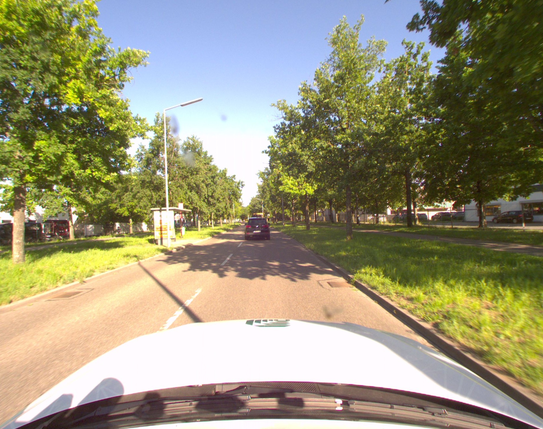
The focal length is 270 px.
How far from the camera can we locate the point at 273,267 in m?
8.60

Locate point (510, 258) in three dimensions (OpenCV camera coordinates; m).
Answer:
(6.37, 1.16, 7.44)

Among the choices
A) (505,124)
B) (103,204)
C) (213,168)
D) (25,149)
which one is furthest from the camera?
(103,204)

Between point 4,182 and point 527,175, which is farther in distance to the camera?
point 527,175

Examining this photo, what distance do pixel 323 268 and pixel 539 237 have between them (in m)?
10.2

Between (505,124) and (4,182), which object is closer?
(505,124)

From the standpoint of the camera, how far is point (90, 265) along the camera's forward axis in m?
9.06

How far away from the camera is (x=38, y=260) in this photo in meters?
10.8

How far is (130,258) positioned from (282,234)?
1706 centimetres

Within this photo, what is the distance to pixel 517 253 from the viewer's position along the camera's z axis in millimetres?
8136

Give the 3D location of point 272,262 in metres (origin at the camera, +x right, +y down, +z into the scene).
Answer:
(0.01, 1.67, 9.55)

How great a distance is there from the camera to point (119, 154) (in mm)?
8750

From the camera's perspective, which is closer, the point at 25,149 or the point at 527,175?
the point at 25,149

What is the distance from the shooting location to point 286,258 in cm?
1049

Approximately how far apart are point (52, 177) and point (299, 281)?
9.35m

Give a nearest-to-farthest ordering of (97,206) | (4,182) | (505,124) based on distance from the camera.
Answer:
(505,124) < (4,182) < (97,206)

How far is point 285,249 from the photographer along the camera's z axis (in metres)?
13.4

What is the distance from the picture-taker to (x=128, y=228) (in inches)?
1693

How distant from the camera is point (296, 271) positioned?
7773mm

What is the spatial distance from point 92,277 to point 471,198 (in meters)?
23.3

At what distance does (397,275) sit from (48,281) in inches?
327

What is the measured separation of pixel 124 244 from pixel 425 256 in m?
18.3

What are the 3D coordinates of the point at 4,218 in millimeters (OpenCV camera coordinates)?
(-27727, 443, 27242)
